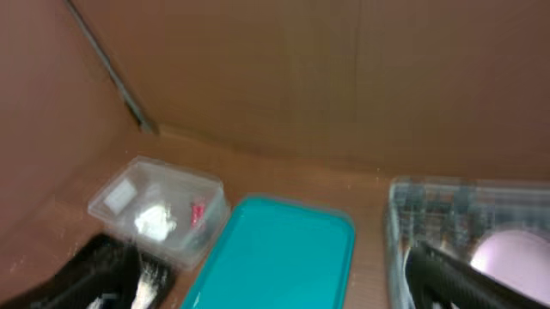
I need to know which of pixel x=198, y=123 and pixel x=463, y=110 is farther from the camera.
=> pixel x=198, y=123
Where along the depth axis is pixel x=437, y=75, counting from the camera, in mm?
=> 523
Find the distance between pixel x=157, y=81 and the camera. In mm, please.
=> 877
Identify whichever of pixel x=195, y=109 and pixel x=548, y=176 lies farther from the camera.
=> pixel x=195, y=109
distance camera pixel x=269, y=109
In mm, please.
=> 757
